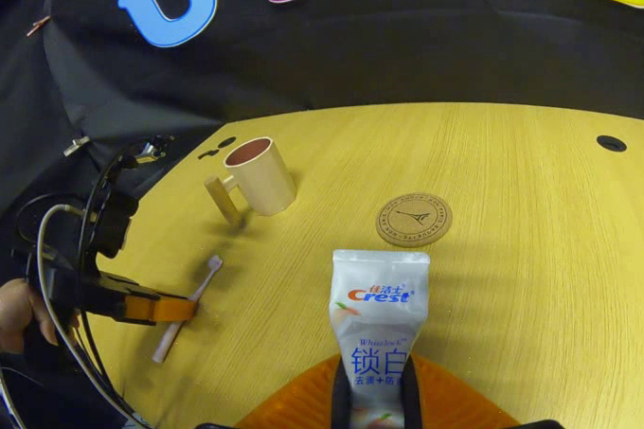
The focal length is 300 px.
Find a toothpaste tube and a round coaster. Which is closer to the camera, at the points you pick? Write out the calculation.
Toothpaste tube: at (381, 278), depth: about 13.2 cm
Round coaster: at (414, 217), depth: about 35.8 cm
Depths: 13.2 < 35.8
Closer to the camera: toothpaste tube
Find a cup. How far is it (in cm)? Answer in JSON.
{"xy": [259, 174], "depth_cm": 37.8}
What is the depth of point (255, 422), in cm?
7.7
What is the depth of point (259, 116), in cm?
73.8
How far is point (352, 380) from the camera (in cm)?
11.3
